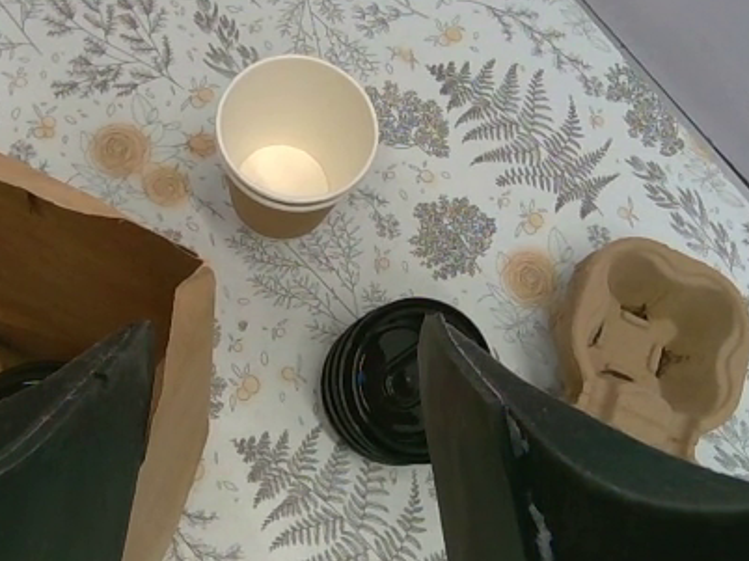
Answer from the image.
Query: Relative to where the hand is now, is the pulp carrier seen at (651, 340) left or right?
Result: Right
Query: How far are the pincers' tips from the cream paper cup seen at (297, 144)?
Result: 0.336 m
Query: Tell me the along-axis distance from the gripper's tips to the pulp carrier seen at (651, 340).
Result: 0.171 m
